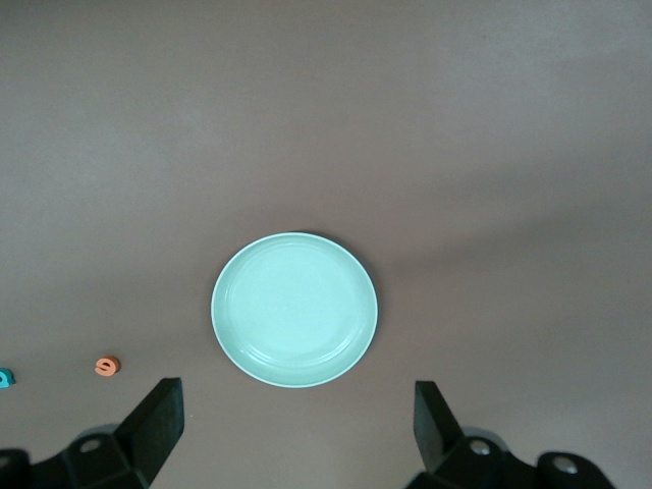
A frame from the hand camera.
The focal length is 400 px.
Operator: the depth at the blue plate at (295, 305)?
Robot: 49.0 cm
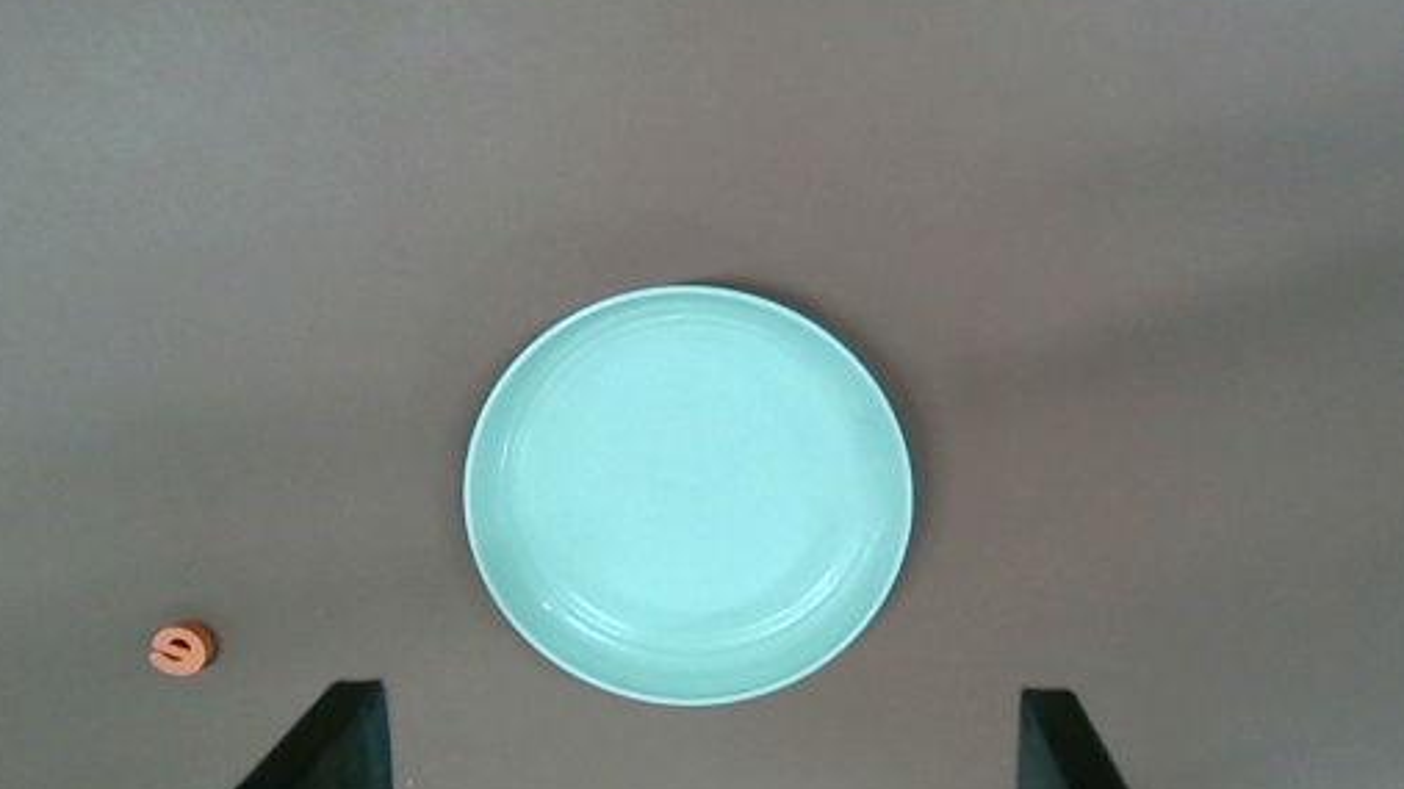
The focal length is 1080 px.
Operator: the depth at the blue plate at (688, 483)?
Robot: 49.3 cm
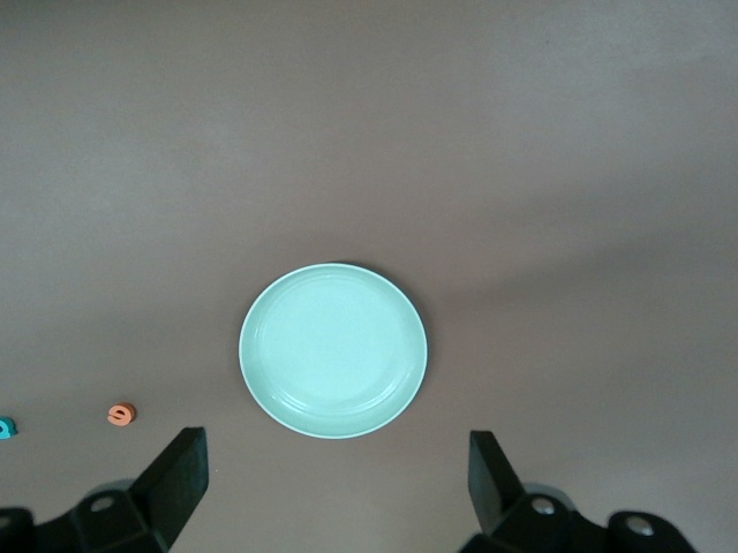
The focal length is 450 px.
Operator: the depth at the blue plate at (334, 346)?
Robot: 49.1 cm
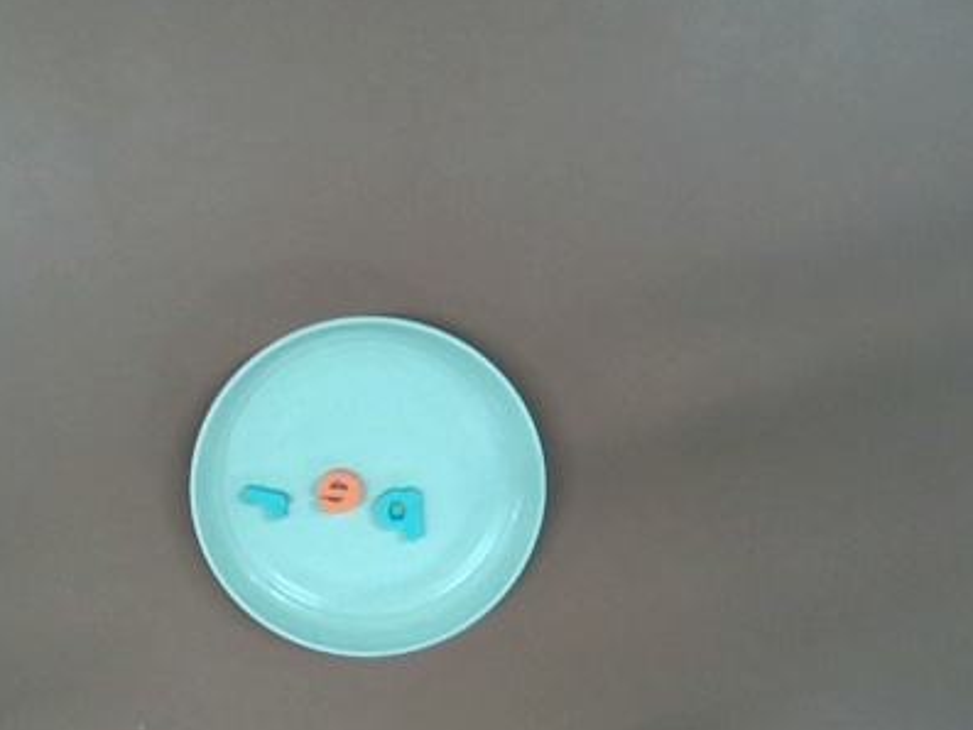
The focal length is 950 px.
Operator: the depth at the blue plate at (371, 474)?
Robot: 54.9 cm
